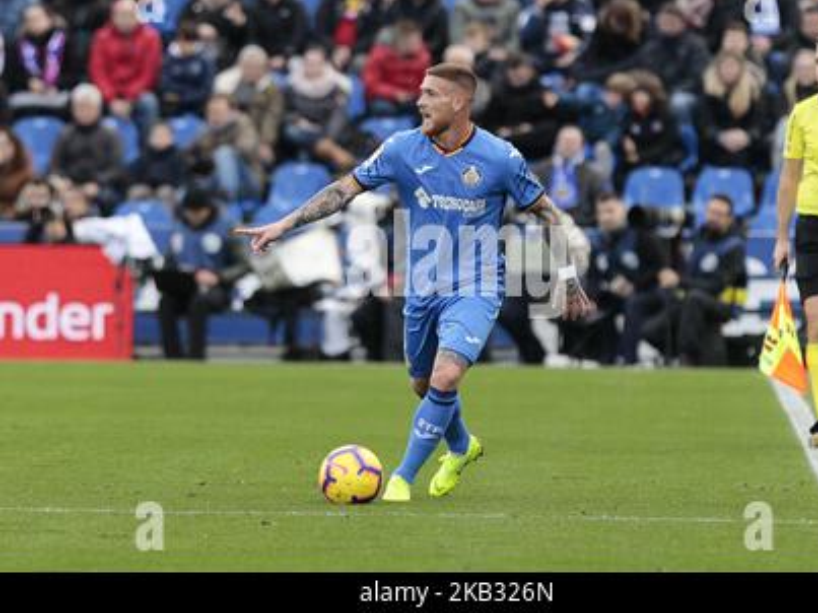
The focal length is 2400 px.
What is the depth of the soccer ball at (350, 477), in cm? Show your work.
Edge pixels: (318, 473), (384, 474)
Physical size ≈ 31.6 cm
Apparent size = √((384 - 318)² + (474 - 473)²) = 66 px
Distance from the camera = focal length · physical size / apparent size = 2400 · 31.6 / 66 = 1149.1 cm
